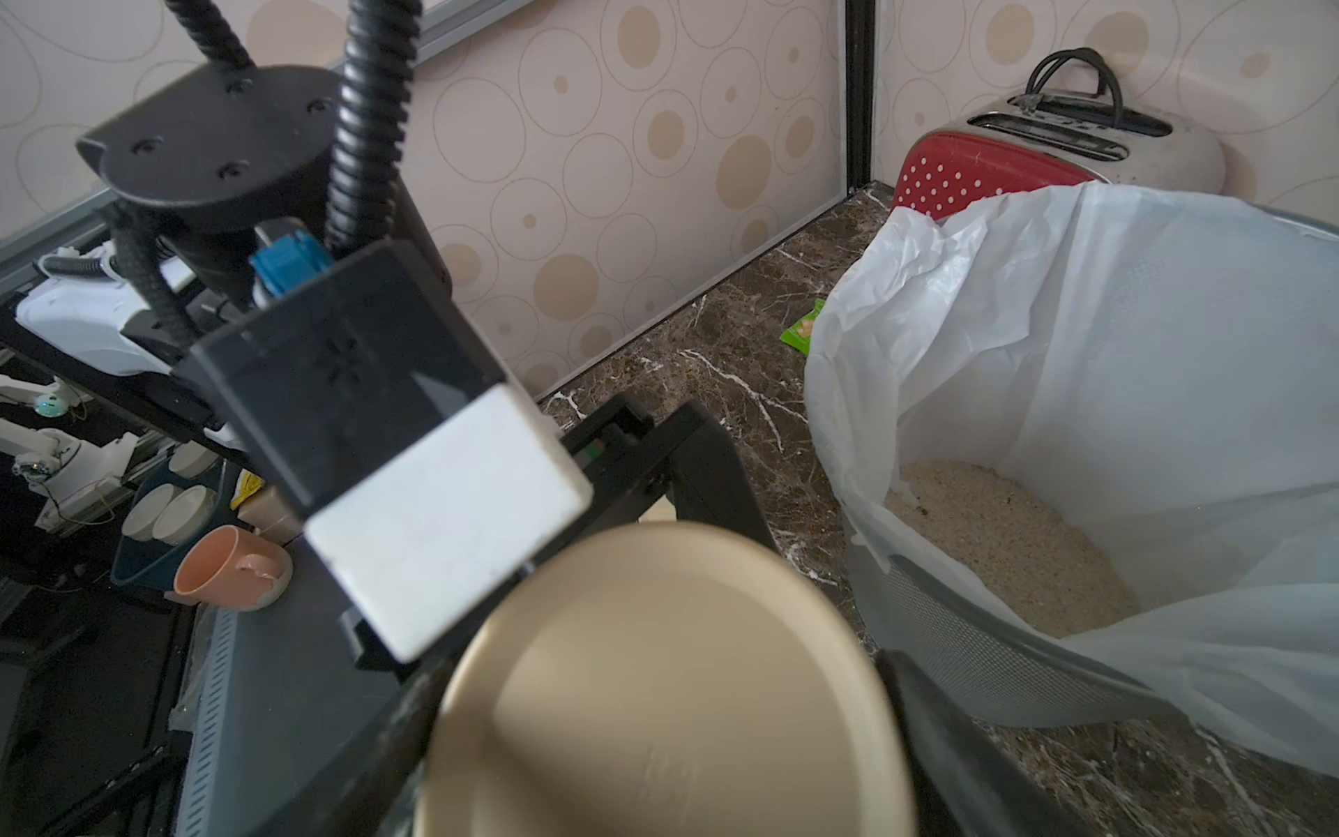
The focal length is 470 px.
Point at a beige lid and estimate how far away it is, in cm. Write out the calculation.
Pixel: (667, 695)
Edges: (452, 680), (878, 680)
Span in the image = 878 − 452 = 426 px
True span ≈ 7.1 cm
Distance = focal length × true span ÷ span in the image = 470 × 7.1 ÷ 426 = 7.8 cm
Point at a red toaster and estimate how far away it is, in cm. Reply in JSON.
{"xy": [1062, 137], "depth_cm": 45.0}
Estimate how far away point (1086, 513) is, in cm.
39.4
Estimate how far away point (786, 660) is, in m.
0.078
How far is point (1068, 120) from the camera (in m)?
0.469
